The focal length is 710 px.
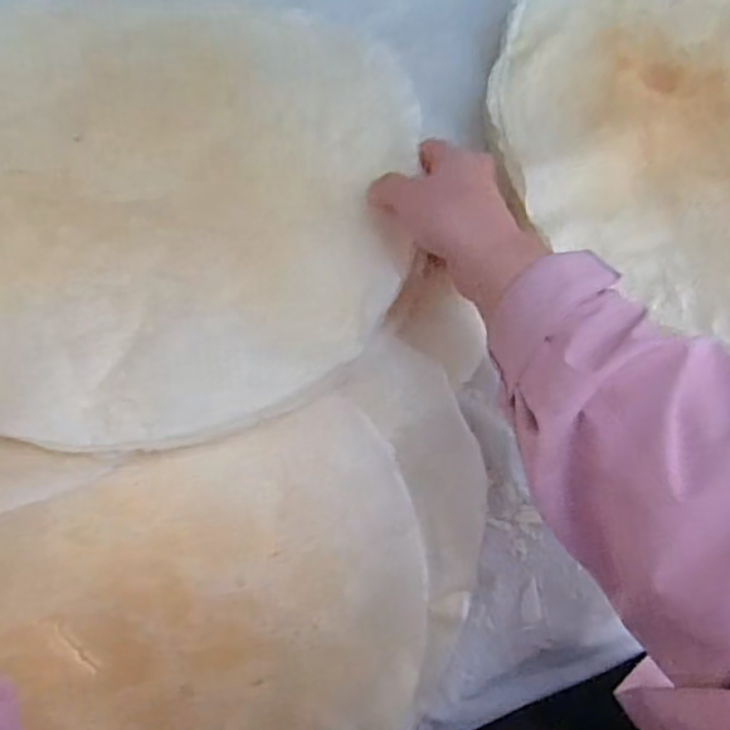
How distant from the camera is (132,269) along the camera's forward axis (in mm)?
441

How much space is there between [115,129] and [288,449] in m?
0.241

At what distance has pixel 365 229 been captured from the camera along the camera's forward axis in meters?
0.443

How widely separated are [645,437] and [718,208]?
0.846ft

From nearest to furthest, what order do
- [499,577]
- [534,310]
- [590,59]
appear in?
[534,310], [499,577], [590,59]

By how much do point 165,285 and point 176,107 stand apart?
14.3 centimetres

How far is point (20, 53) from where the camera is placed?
52.3 cm

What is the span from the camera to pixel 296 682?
0.394 metres

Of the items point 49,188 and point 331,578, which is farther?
point 49,188

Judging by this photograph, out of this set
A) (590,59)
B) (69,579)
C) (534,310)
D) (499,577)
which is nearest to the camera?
(534,310)

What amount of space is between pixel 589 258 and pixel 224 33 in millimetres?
330

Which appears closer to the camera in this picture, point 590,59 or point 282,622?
point 282,622

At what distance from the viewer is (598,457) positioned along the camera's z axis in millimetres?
306

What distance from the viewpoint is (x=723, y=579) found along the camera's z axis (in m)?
0.253

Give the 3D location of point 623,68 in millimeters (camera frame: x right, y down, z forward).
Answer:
(183, -203, 515)

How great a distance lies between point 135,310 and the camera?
1.398ft

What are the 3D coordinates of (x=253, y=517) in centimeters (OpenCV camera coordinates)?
(-6.3, 9.0, 40.7)

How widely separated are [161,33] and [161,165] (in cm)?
12.0

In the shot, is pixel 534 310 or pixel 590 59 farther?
pixel 590 59

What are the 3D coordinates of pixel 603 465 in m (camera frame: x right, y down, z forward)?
(0.107, 0.045, 0.303)

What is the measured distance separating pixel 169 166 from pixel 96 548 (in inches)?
9.53

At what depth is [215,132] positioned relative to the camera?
1.640 feet

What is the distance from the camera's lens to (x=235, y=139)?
496 millimetres
